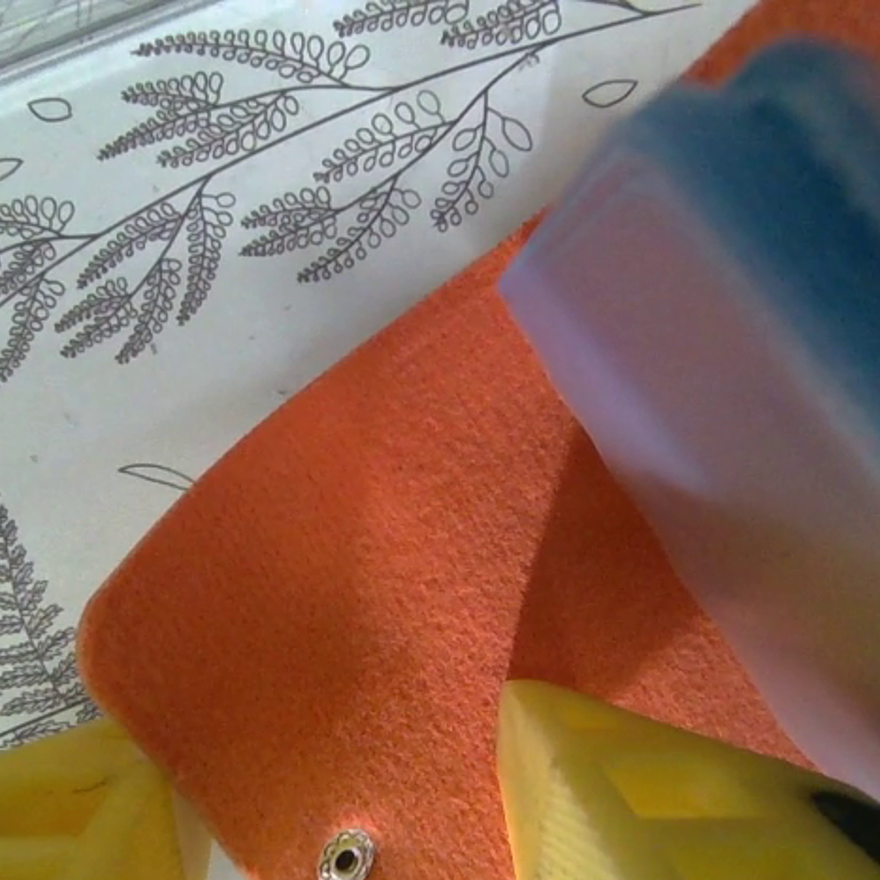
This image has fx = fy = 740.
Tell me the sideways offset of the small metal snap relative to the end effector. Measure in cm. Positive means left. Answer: 0.2
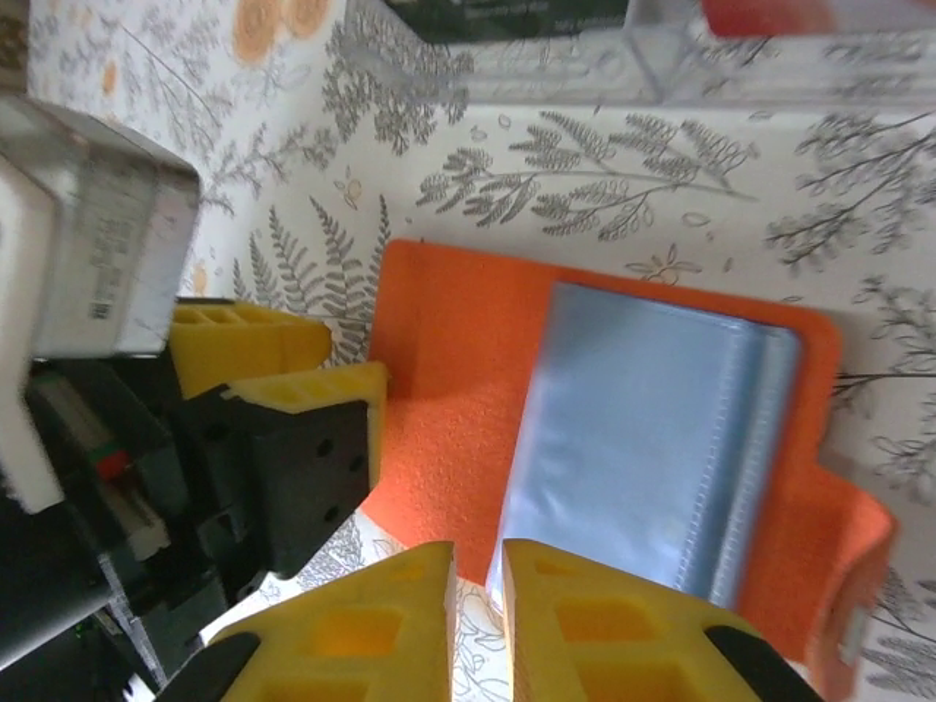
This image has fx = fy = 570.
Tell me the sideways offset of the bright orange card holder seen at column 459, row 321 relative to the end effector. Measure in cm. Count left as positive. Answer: 0.4
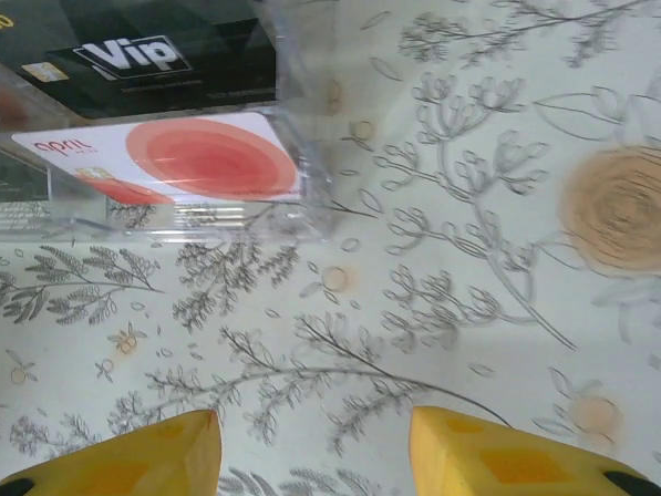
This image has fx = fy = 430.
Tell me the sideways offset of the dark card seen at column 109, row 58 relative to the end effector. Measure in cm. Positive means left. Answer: 5.8
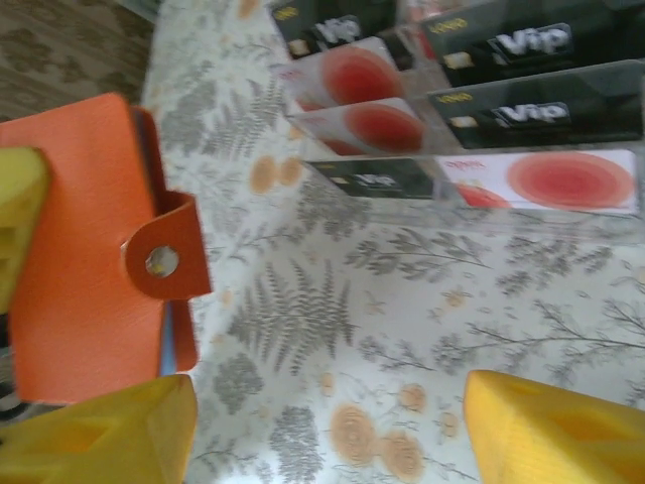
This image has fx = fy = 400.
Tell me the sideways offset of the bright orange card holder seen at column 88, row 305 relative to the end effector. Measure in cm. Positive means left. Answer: 8.3
